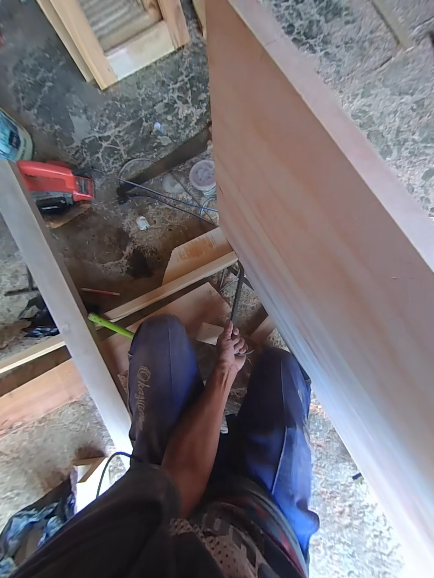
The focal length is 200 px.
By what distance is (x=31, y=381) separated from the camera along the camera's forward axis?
62.9 cm

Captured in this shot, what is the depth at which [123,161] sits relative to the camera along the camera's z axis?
74.9 centimetres

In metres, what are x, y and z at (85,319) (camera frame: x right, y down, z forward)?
(-0.380, 0.089, 0.568)

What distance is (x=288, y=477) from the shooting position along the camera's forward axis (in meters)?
0.383

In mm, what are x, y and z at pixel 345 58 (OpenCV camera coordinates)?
(476, -854, 727)

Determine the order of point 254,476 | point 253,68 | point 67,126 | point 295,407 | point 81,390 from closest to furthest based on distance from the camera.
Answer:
point 253,68
point 254,476
point 295,407
point 81,390
point 67,126

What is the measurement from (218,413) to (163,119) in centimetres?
99.3

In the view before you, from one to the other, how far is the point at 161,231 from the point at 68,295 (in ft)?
1.162

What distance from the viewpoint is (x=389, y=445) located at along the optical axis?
0.302 metres

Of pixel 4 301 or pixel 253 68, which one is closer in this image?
pixel 253 68

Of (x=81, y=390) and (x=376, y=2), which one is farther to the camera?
(x=376, y=2)

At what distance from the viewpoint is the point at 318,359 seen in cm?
40.6

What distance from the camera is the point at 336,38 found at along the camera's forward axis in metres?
0.737

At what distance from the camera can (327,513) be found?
0.599 m

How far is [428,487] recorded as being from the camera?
26.4cm

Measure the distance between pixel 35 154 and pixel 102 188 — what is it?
0.323 metres

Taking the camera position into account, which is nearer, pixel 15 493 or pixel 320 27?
pixel 15 493

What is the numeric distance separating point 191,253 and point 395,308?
549 mm

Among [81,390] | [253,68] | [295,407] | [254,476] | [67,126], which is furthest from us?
[67,126]

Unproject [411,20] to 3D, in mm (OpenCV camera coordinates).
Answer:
(701, -966, 707)

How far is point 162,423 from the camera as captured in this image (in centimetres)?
38.5

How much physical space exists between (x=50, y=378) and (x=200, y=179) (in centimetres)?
79.1

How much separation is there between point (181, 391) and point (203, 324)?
0.715 feet
